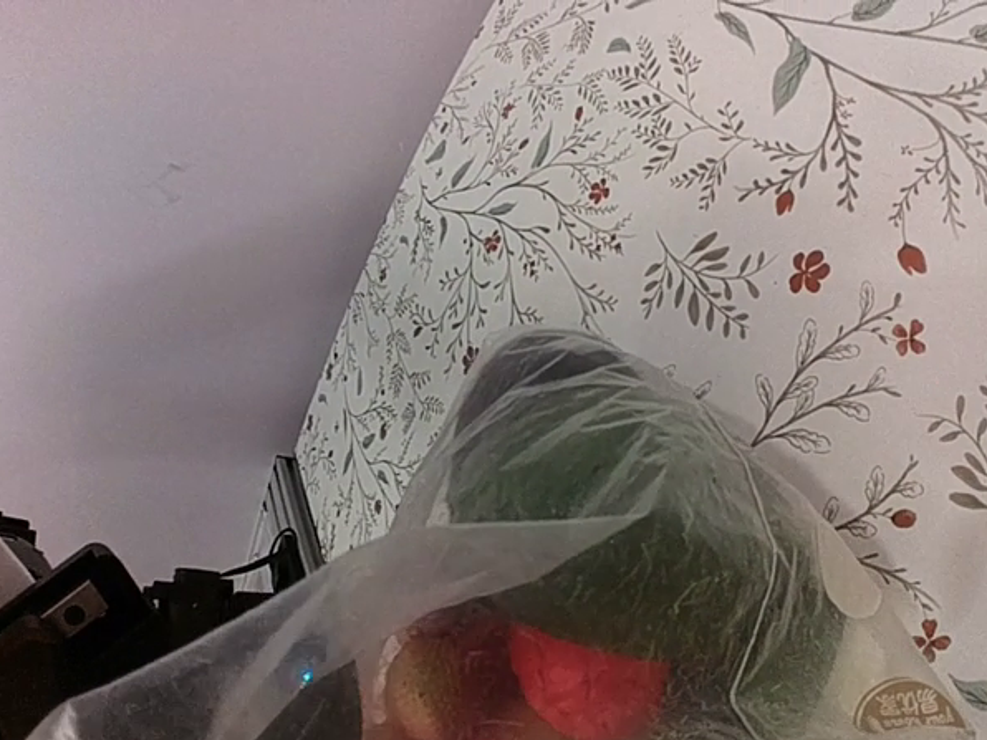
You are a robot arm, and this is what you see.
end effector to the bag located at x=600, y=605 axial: 1.9 in
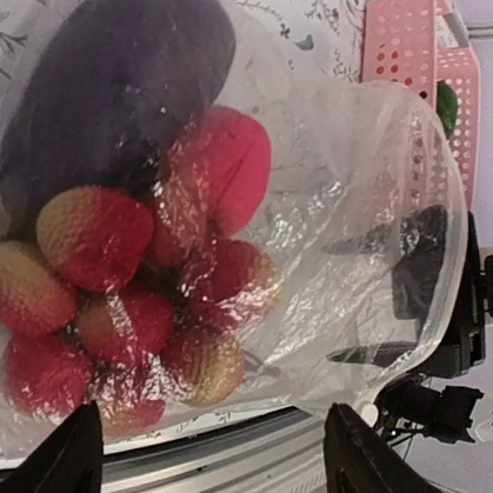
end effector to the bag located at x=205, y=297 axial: 2.2 in
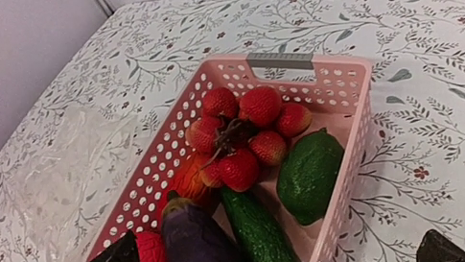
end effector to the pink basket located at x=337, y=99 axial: 10.0 in
